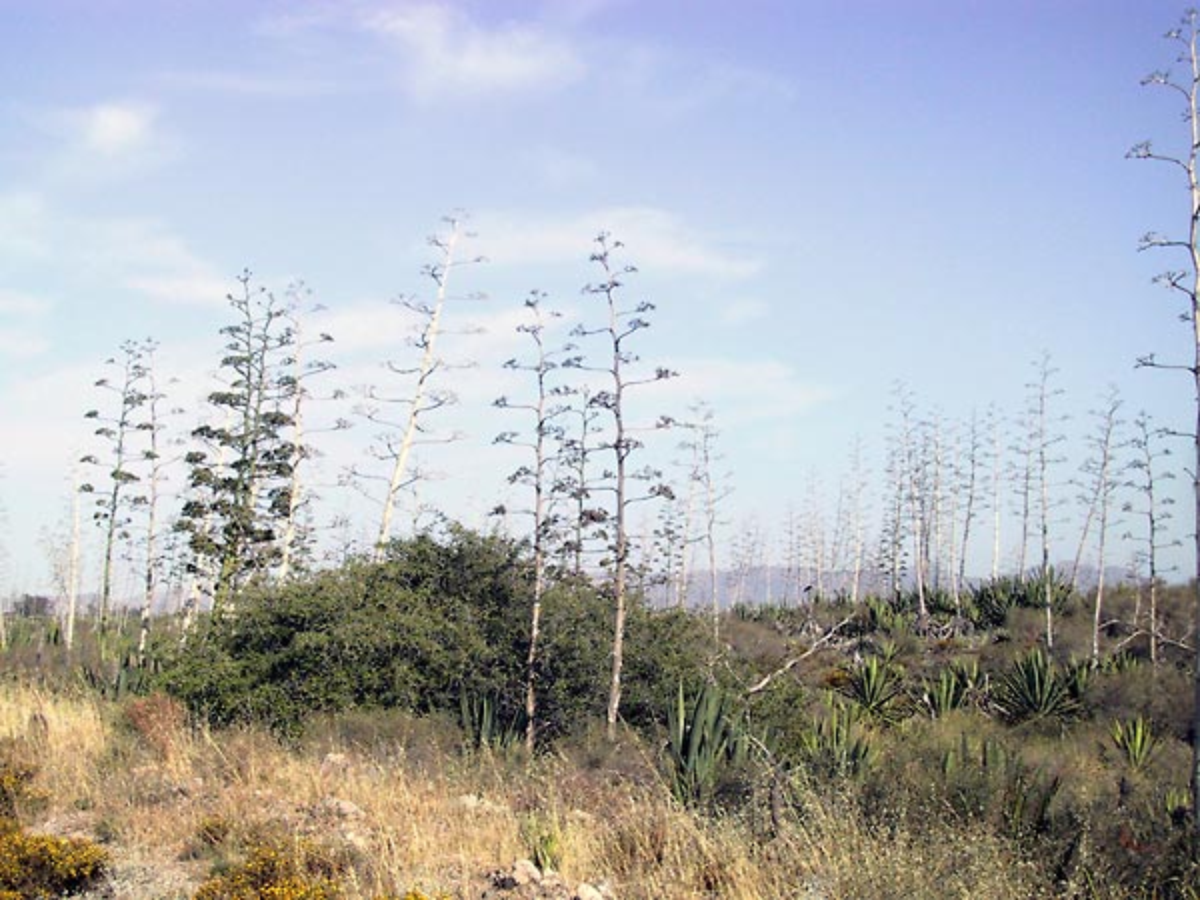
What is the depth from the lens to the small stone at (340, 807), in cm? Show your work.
Edges: (321, 804), (364, 814)
Actual size parallel to the image plane ≈ 37.8 cm
Size in the image = √((364 − 321)² + (814 − 804)²) = 44 px
Focal length ≈ 1060 px
Depth = focal length × actual size ÷ size in the image = 1060 × 37.8 ÷ 44 = 910.6 cm
